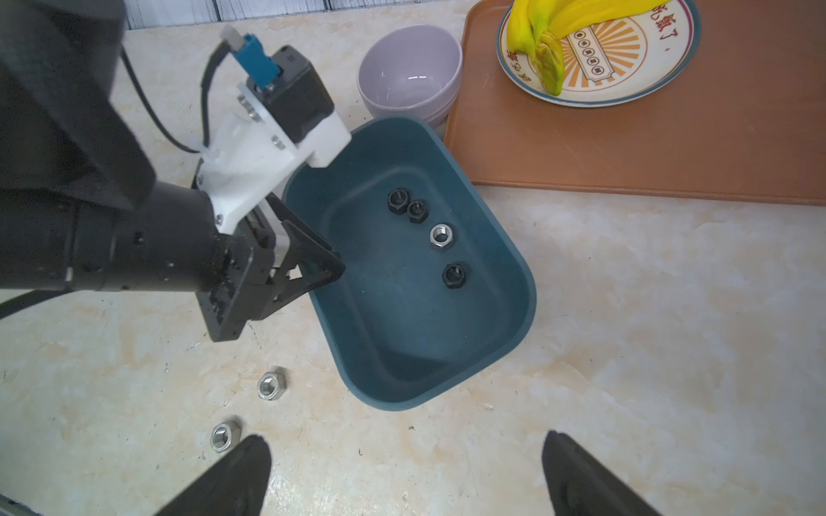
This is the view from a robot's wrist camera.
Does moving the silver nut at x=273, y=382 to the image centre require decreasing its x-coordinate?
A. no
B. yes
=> A. no
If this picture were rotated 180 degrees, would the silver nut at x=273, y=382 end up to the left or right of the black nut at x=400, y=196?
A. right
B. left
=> A. right
